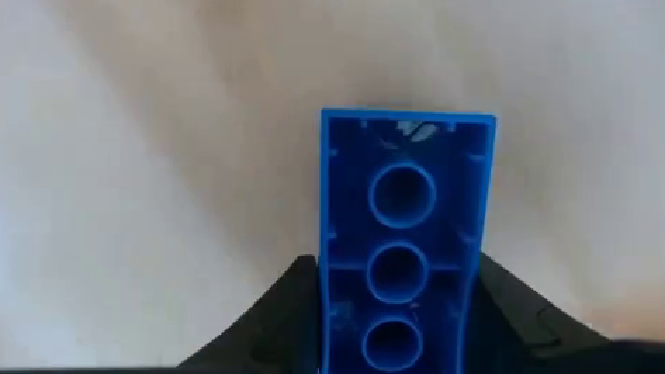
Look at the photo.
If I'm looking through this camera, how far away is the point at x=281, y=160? approximately 4.4 inches
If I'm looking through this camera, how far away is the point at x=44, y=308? approximately 4.8 inches
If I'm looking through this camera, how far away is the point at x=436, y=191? approximately 3.4 inches
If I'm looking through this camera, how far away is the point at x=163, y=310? approximately 4.8 inches
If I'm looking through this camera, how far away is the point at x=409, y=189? approximately 3.4 inches
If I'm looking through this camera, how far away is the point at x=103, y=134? approximately 4.3 inches
